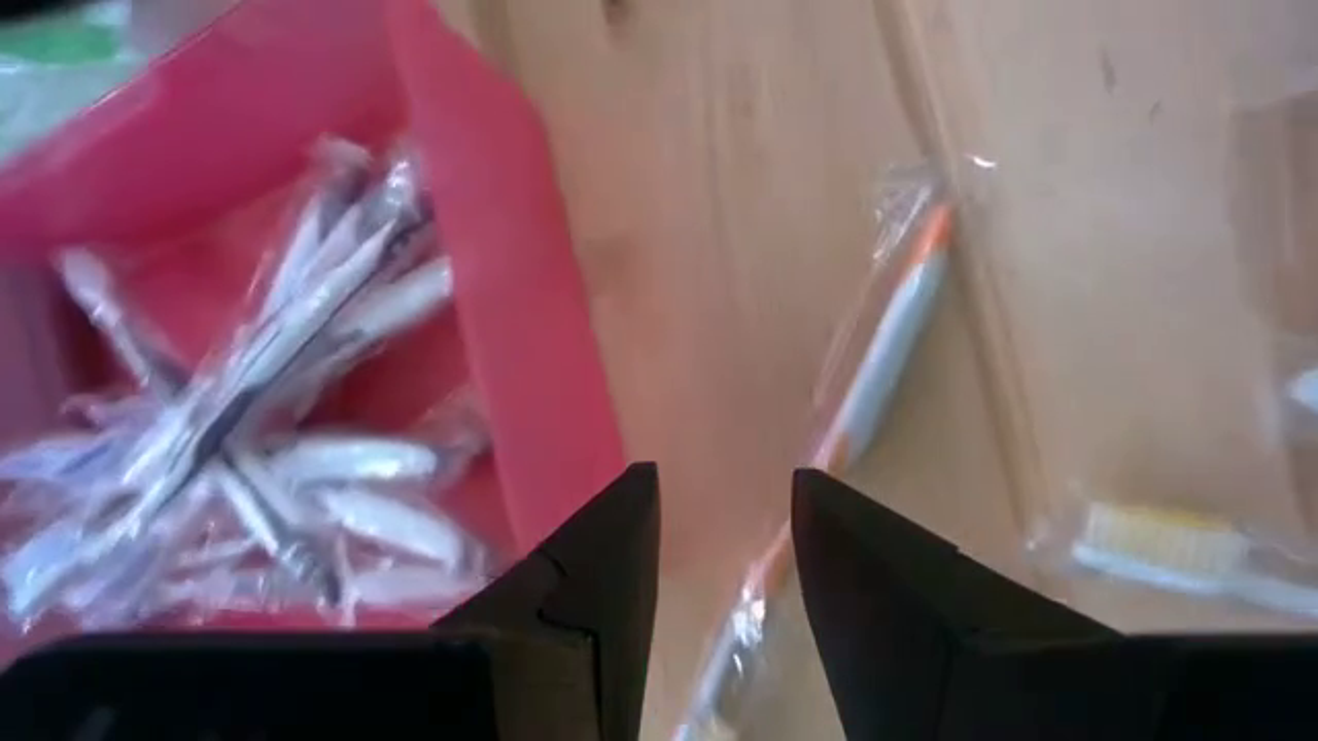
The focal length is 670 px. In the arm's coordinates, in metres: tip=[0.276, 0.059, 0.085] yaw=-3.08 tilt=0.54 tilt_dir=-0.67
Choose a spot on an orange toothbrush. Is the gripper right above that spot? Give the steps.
Orange toothbrush: pixel (876, 381)
Going straight down, the gripper lands at: (822, 446)
Gap right in the picture ≈ 0.014 m
Gap up in the picture ≈ 0.017 m
Picture right, in the arm's axes = (cos(yaw), sin(yaw)) = (cos(-3.08), sin(-3.08)) = (-0.998, -0.062)
Picture up, in the arm's axes = (-sin(yaw), cos(yaw)) = (0.062, -0.998)
Move = gap right × picture right + gap up × picture up = 0.014 × (-0.998, -0.062) + 0.017 × (0.062, -0.998) = (-0.013, -0.018) m
New position = tip + move = (0.276, 0.059) + (-0.013, -0.018) = (0.263, 0.041) m
Length of the move = √((-0.013)² + (-0.018)²) = 0.022 m
Lined up (within 0.02 m)? 0.022 ≥ 0.02, so no
